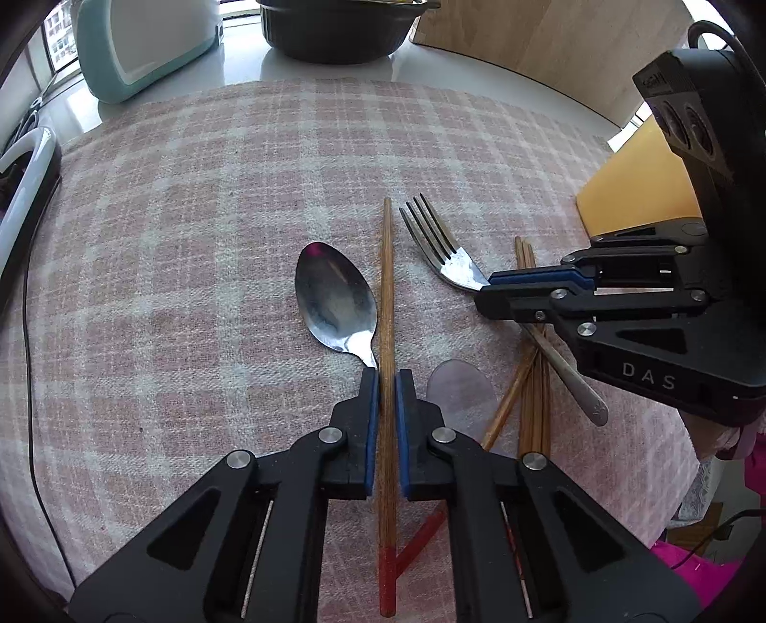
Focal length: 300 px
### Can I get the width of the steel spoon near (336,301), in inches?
1.4 inches

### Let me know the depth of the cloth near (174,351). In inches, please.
4.3 inches

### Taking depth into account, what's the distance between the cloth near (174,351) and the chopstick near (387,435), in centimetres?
10.4 centimetres

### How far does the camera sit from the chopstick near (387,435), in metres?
0.112 metres

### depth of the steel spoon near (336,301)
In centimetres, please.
13.2 centimetres

